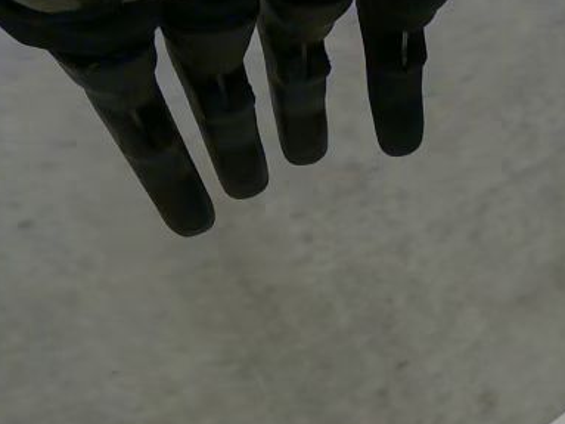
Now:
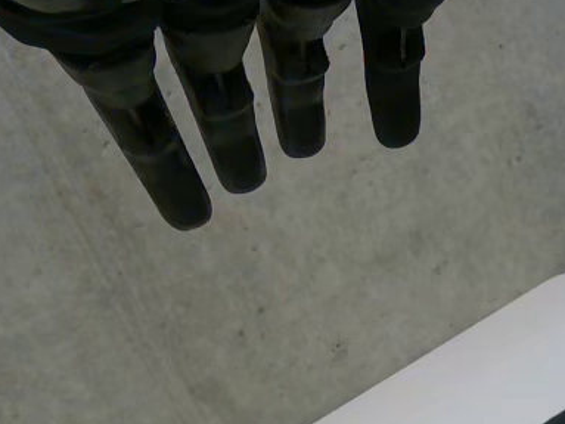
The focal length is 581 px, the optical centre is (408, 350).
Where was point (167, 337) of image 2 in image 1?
[308, 403]
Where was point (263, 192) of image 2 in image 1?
[392, 239]
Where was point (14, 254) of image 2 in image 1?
[158, 332]
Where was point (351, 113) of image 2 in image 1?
[476, 147]
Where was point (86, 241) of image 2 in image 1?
[224, 311]
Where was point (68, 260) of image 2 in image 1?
[208, 332]
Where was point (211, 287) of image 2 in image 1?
[349, 345]
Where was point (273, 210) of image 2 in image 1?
[405, 258]
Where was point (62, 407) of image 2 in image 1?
out of view
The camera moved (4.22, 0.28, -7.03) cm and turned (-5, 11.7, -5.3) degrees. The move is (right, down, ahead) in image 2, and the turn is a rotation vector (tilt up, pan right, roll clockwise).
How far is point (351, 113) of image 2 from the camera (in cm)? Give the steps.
Same point in image 1: (476, 147)
Lens distortion: small
Without the rotation = (476, 147) rotated by (5, -11.7, 5.3) degrees = (379, 92)
Disparity in x = 379 − 351 = 28 px
Pixels from centre = 379 − 408 = -29 px
Depth = (focal length × move right − pixels from centre × move ahead) / disparity = (581 × 4.22 − (-29) × (-7.03)) / 28 = (2451.82 − 203.87) / 28 = 2247.95 / 28 = 80.3 cm
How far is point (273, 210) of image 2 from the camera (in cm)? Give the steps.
Same point in image 1: (405, 258)
Lens distortion: small
Without the rotation = (405, 258) rotated by (5, -11.7, 5.3) degrees = (295, 197)
Disparity in x = 295 − 273 = 22 px
Pixels from centre = 295 − 408 = -113 px
Depth = (focal length × move right − pixels from centre × move ahead) / disparity = (581 × 4.22 − (-113) × (-7.03)) / 22 = (2451.82 − 794.39) / 22 = 1657.43 / 22 = 75.3 cm
